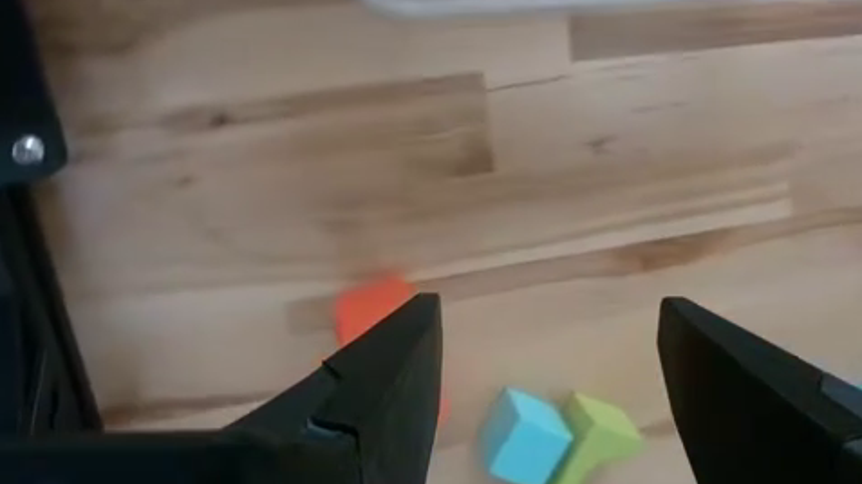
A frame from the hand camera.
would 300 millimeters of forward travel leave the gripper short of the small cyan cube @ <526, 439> no
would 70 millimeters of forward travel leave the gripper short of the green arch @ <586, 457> yes
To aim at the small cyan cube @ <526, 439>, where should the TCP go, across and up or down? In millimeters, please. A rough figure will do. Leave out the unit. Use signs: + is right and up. (-5, -129)
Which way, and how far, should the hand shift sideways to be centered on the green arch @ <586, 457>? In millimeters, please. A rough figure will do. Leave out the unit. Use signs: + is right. 24
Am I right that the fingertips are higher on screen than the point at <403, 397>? yes
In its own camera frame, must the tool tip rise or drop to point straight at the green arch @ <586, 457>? down
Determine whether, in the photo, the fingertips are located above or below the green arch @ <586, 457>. above
